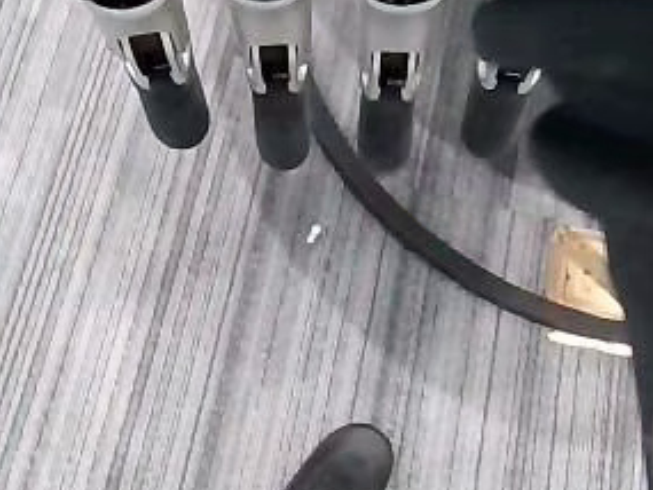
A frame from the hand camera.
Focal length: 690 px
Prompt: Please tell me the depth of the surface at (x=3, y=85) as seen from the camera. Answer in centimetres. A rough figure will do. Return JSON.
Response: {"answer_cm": 63}

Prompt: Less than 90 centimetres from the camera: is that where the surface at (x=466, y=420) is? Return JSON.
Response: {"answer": true}

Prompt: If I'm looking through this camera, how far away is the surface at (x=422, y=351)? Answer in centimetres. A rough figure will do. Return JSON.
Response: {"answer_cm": 56}

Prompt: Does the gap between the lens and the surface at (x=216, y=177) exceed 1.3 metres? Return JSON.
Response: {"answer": false}

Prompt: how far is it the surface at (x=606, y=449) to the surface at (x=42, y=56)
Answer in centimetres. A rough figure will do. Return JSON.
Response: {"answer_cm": 59}

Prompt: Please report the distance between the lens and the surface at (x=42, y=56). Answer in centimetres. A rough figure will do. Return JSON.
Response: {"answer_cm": 64}

